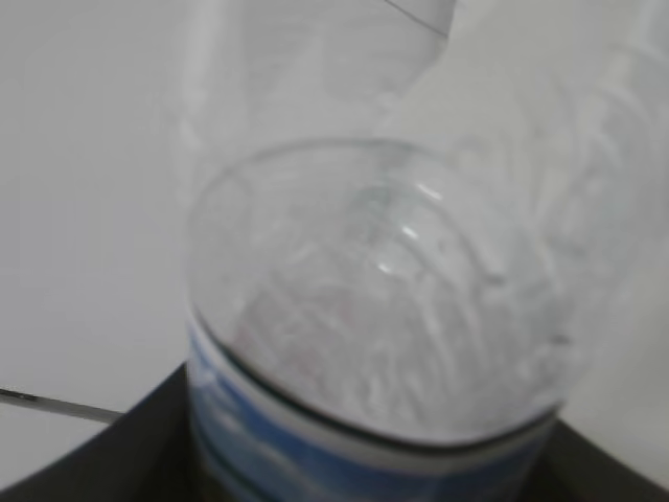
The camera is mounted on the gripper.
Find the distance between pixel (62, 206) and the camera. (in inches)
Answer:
It's roughly 13.3 inches from the lens.
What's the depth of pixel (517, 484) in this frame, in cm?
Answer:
Roughly 8.2 centimeters from the viewpoint.
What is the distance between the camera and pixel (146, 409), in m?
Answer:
Its depth is about 0.087 meters.
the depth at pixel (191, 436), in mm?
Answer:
Looks like 92 millimeters.
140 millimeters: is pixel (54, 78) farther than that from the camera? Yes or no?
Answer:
Yes.
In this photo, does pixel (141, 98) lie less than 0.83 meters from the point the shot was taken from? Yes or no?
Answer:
Yes.
